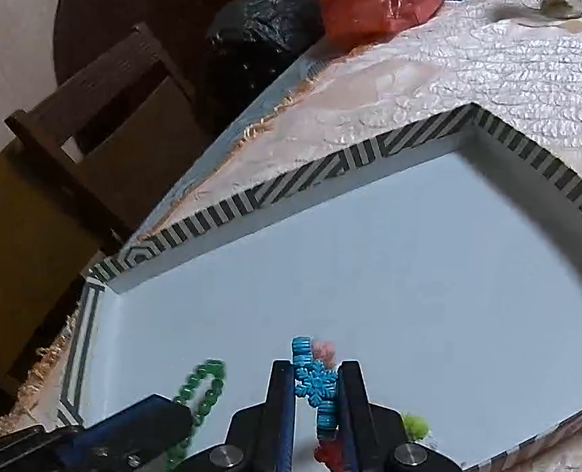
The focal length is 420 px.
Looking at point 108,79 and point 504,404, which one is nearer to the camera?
point 504,404

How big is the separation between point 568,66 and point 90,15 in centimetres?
97.4

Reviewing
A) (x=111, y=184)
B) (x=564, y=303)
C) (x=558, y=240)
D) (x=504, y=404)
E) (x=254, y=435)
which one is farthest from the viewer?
(x=111, y=184)

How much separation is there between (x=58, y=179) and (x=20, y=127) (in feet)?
0.396

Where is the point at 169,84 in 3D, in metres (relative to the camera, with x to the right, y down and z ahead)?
(-0.265, -0.334, 0.842)

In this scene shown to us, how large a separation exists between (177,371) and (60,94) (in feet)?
2.048

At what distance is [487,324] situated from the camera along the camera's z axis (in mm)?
191

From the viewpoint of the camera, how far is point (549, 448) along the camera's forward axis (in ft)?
0.441

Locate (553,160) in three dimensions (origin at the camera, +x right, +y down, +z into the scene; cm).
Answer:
(15.4, -4.8, 20.8)

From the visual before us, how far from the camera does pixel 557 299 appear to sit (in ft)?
0.599

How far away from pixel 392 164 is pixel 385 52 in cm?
28.9

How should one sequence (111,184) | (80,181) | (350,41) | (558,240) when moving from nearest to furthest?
(558,240)
(350,41)
(80,181)
(111,184)

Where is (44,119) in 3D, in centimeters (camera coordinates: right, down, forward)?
(-42.4, -20.9, 60.7)

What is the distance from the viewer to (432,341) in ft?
0.647

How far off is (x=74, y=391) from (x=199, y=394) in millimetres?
87

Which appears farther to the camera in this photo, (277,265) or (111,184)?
(111,184)

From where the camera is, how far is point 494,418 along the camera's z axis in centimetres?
15.5

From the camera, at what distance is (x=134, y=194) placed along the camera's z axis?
0.748 meters

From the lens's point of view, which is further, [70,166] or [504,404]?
[70,166]

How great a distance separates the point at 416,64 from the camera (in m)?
0.451

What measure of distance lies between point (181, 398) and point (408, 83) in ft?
1.241

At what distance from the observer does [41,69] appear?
0.770m

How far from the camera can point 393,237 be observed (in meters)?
0.261
